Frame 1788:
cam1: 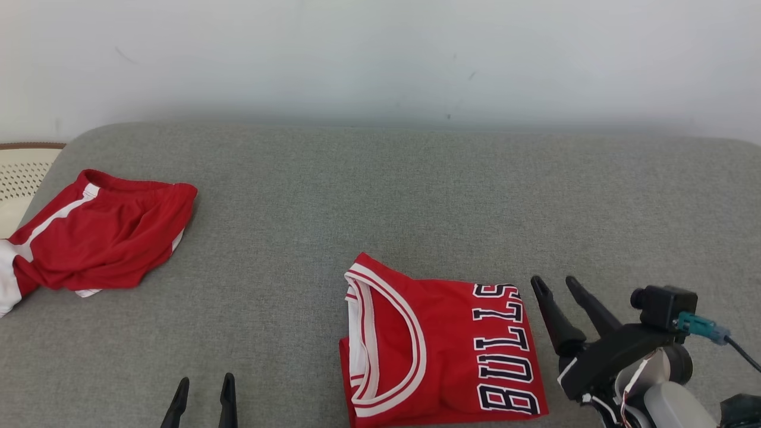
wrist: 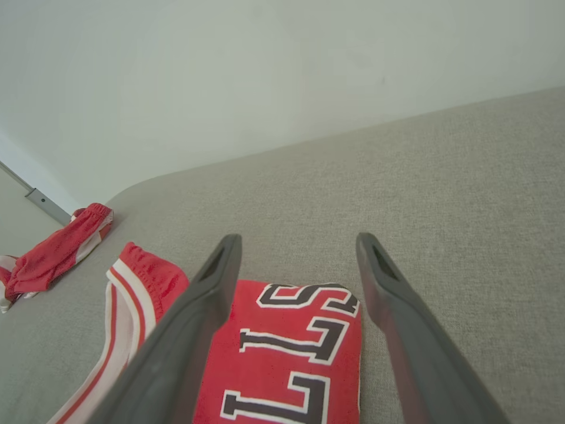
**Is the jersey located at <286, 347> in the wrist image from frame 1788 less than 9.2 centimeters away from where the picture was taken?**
No

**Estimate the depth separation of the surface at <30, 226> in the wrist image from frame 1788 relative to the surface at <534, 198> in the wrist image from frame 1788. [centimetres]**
80.9 centimeters

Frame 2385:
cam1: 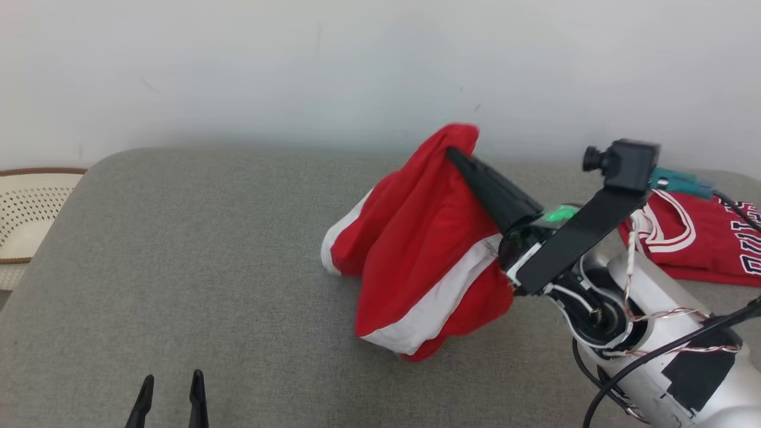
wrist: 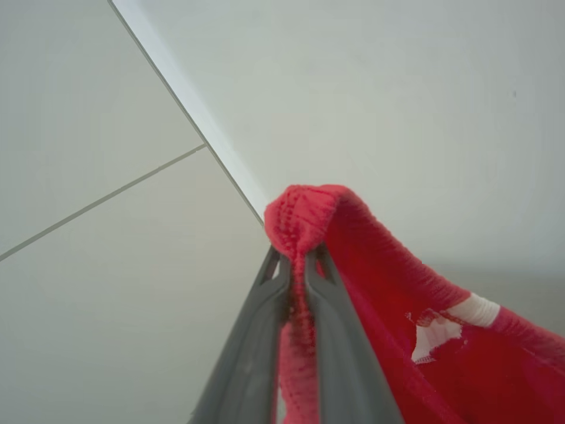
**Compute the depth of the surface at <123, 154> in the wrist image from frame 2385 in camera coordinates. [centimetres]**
59.1 centimeters

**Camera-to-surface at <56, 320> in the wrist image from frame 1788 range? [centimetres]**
35.0 centimeters

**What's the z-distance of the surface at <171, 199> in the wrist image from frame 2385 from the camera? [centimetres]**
62.4 centimeters

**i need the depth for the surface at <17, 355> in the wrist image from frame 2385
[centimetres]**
50.8 centimeters

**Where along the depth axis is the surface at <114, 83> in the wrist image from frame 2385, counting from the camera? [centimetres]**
58.1 centimeters

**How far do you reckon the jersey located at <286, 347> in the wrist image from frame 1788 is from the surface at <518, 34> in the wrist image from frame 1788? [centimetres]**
46.6 centimeters

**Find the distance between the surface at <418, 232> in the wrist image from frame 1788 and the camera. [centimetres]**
19.7 centimeters

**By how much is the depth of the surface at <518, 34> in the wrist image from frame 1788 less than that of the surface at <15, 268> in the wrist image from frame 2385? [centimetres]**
17.7 centimeters

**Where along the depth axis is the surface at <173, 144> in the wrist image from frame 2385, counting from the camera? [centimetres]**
63.4 centimeters

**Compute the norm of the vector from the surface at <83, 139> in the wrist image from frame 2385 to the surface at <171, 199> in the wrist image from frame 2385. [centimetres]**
18.8 centimeters

